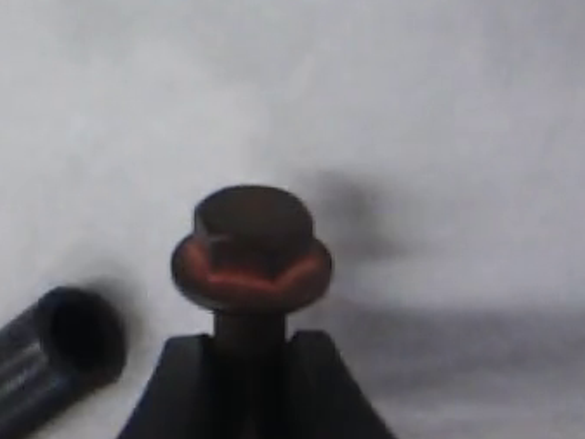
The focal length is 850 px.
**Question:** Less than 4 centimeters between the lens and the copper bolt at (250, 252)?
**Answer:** nope

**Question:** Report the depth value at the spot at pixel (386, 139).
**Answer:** ~11.8 centimeters

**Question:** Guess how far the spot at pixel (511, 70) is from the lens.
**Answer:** ~11.0 centimeters

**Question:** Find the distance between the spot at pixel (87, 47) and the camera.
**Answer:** ~12.6 centimeters

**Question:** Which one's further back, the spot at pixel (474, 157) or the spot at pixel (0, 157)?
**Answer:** the spot at pixel (0, 157)

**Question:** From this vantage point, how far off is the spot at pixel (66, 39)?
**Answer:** ~12.7 centimeters

